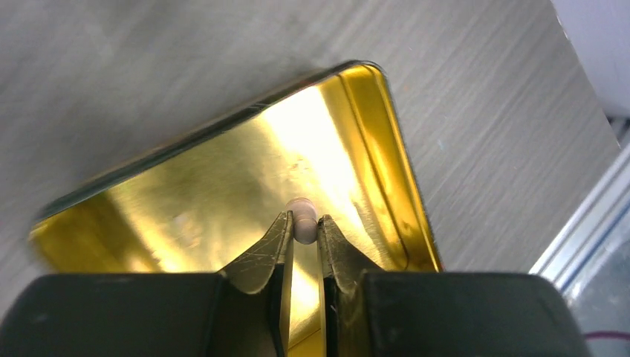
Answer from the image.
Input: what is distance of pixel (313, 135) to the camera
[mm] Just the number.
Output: 204
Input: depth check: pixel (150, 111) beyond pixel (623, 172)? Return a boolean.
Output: false
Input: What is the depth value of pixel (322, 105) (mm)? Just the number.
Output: 201
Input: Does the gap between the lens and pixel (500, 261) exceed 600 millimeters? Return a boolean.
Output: false
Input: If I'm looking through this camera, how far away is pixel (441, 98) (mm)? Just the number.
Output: 233
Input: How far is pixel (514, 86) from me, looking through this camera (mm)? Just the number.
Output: 254
